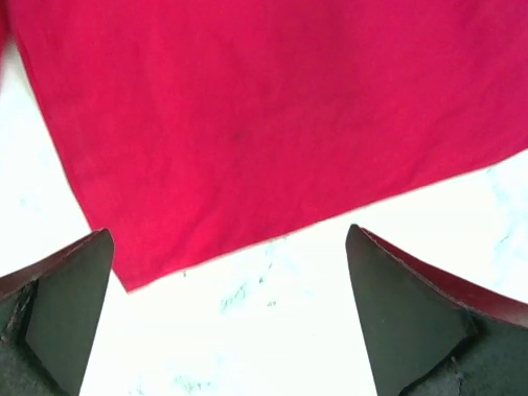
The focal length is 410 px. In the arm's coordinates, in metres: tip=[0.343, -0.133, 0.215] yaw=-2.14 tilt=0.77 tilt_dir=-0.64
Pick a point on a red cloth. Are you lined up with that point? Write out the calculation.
Red cloth: at (240, 89)
Spot straight below the gripper: (213, 183)
Offset right in the image: about 0.024 m
Offset up in the image: about 0.079 m
Image right, in the arm's axes = (cos(yaw), sin(yaw)) = (cos(-2.14), sin(-2.14)) = (-0.539, -0.842)
Image up, in the arm's axes = (-sin(yaw), cos(yaw)) = (0.842, -0.539)
Move = offset right * image right + offset up * image up = 0.024 * (-0.539, -0.842) + 0.079 * (0.842, -0.539) = (0.054, -0.063) m
Target = tip + move = (0.343, -0.133) + (0.054, -0.063) = (0.397, -0.196) m
Distance to move = sqrt(0.054^2 + (-0.063)^2) = 0.083 m
Lined up (within 0.02 m)? 0.083 >= 0.02, so no
